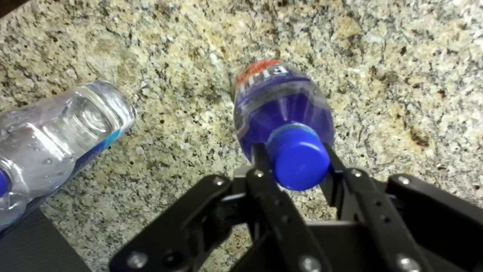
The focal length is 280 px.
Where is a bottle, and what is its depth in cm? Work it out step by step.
Location: (57, 131)
Edge pixels: (17, 110), (72, 175)
Span in pixels = √((72 − 17)² + (175 − 110)²) = 85 px
True span ≈ 6.4 cm
Depth = focal length × true span / span in pixels = 280 × 6.4 / 85 = 21.1 cm
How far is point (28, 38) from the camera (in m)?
0.306
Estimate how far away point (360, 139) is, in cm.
32.2
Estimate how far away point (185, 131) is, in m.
0.335
